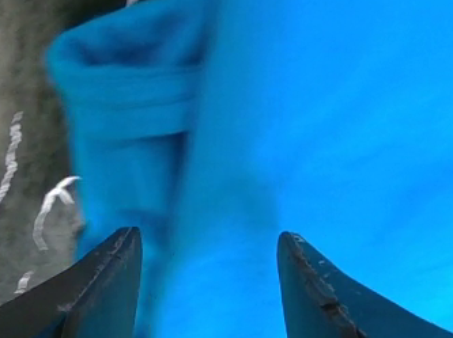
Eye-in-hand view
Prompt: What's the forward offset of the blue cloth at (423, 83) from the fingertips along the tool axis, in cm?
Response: ~4.1 centimetres

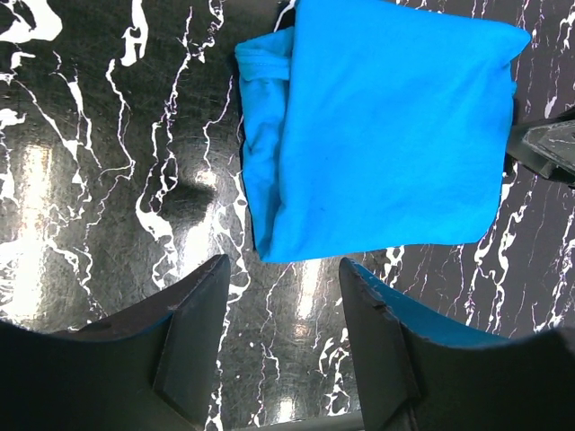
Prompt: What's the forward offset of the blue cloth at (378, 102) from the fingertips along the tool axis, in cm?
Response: ~16.0 centimetres

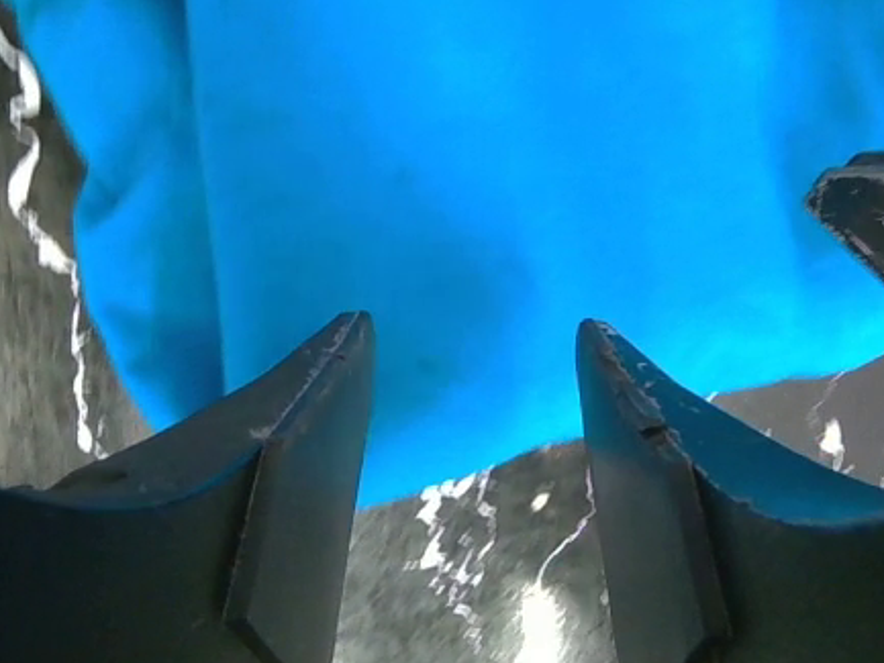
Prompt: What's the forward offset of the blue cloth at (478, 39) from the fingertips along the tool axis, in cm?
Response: ~4.7 centimetres

